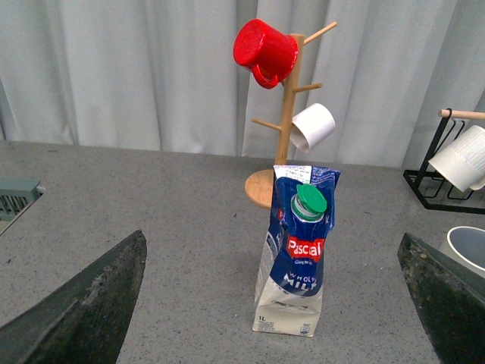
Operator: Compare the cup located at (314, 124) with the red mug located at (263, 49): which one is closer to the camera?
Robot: the red mug
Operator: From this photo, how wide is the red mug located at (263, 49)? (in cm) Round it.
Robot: 9 cm
